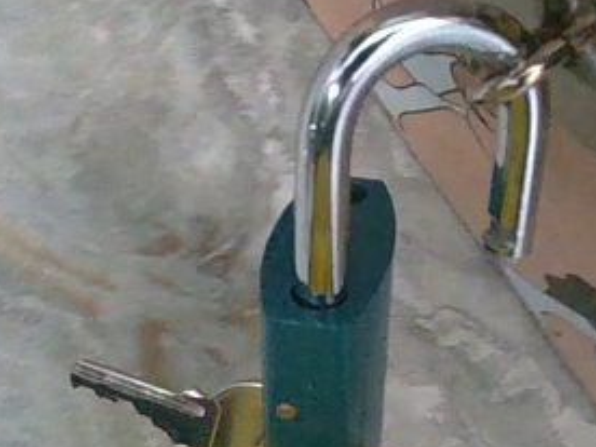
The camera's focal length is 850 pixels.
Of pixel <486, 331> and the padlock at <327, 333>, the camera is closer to the padlock at <327, 333>.
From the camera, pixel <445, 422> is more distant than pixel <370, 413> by 2 inches.
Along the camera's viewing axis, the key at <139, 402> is 5 inches out.
